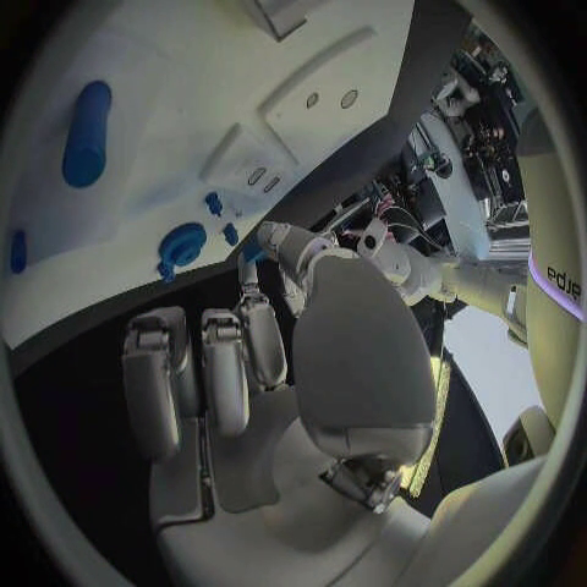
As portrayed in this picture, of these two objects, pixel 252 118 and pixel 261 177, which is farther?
pixel 261 177

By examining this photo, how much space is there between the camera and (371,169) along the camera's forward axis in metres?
0.396

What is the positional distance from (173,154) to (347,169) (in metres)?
0.344

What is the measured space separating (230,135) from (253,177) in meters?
0.061

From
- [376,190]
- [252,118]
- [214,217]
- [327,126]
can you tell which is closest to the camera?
[252,118]

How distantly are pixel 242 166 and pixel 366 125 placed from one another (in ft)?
0.638

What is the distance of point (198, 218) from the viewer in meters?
0.169

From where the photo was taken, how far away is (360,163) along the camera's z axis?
1.035 feet

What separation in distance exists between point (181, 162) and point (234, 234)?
14.2cm

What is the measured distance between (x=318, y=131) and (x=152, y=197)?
17.3 centimetres

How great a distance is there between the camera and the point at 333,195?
43.0cm

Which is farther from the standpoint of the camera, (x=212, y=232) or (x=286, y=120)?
(x=212, y=232)

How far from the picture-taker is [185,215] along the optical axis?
0.148m

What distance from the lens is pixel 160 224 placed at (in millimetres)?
129

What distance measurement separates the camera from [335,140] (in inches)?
7.22

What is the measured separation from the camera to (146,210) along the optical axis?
102 millimetres

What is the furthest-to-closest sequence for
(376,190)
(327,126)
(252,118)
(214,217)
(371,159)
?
(376,190), (371,159), (214,217), (327,126), (252,118)

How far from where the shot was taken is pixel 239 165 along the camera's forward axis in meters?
0.132

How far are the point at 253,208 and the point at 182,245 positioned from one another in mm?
119

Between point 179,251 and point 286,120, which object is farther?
point 179,251

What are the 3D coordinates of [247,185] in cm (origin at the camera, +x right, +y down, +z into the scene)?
(-4.6, -9.7, 16.7)

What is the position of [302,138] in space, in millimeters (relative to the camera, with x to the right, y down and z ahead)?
(15, -135, 149)

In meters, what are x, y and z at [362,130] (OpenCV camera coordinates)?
(0.113, -0.201, 0.190)
